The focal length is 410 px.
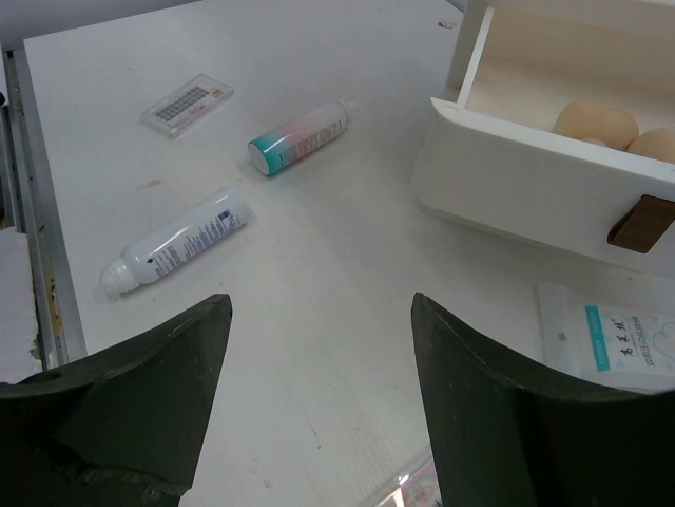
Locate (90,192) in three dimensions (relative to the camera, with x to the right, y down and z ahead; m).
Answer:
(-0.293, -0.079, 0.484)

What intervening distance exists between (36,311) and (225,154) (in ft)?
0.880

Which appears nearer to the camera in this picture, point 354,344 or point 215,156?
point 354,344

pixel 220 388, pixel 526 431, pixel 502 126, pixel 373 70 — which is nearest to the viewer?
pixel 526 431

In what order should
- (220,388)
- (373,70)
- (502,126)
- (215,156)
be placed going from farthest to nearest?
(373,70), (215,156), (220,388), (502,126)

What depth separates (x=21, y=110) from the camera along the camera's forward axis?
0.579 m

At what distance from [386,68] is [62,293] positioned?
530 millimetres

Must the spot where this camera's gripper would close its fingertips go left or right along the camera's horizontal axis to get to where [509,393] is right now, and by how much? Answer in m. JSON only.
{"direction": "right", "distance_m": 0.035}

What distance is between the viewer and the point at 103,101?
577 mm

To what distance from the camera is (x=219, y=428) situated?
13.55 inches

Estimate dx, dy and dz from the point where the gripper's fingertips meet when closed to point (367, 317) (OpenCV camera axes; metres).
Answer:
(0.035, 0.039, 0.253)

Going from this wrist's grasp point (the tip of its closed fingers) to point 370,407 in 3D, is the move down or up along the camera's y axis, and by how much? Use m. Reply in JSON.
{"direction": "down", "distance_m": 0.111}

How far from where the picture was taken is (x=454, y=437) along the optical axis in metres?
0.099

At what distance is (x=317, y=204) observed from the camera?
481 mm

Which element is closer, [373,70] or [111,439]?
[111,439]

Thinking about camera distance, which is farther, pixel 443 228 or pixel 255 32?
pixel 255 32

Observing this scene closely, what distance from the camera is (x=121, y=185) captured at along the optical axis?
492 mm

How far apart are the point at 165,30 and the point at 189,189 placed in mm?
376

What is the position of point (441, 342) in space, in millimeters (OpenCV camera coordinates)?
(28, 22, 111)

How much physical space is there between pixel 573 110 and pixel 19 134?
653 mm

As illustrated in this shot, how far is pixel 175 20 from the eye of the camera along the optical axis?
0.702m

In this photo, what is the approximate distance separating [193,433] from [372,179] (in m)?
0.426

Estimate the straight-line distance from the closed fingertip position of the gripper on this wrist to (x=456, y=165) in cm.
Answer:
15.4

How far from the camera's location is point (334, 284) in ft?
1.385

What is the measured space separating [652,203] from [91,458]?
269 mm

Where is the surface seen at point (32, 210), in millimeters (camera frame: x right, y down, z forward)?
(-358, -57, 478)

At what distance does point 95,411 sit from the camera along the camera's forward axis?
2.64 inches
